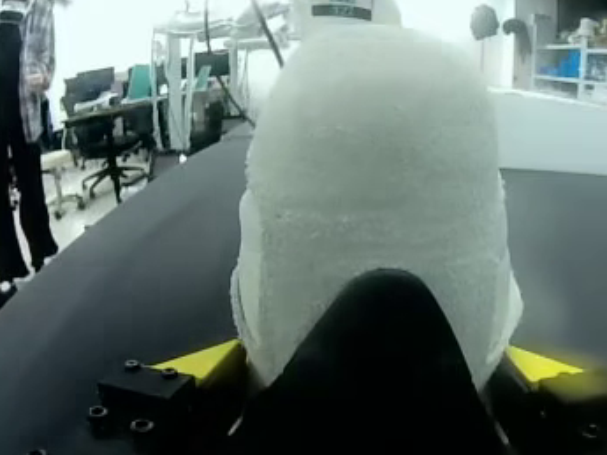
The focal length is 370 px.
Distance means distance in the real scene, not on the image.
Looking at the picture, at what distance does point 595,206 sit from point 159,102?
2.292 m

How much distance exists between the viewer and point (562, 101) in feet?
1.215

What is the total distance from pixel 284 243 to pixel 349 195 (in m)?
0.017

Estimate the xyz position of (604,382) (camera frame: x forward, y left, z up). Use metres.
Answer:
(0.064, -0.072, -0.040)

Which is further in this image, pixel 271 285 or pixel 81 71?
pixel 81 71

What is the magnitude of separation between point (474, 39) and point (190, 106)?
3.796 metres

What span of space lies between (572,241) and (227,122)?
11.726 ft

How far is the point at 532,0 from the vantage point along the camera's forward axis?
364.7 cm

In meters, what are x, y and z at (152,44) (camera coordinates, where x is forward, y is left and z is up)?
(1.849, 0.923, 1.027)

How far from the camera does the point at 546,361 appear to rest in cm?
8.7

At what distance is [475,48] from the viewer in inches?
158.62

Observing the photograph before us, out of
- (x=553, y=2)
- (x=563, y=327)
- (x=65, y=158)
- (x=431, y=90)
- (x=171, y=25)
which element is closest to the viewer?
(x=431, y=90)

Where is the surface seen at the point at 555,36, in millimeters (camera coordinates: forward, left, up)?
(3731, -3332, 2677)

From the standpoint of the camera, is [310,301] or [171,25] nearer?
[310,301]

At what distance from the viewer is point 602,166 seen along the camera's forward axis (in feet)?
1.291

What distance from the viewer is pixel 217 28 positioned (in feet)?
5.871

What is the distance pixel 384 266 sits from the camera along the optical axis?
0.074 meters

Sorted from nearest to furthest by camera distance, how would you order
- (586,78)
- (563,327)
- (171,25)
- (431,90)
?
(431,90) → (563,327) → (171,25) → (586,78)

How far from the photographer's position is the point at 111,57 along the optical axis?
154.36 inches

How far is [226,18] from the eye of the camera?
1.701 metres

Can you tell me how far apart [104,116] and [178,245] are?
199.0 centimetres

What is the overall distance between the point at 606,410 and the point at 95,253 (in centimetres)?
29.4

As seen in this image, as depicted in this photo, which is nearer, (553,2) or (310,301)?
(310,301)
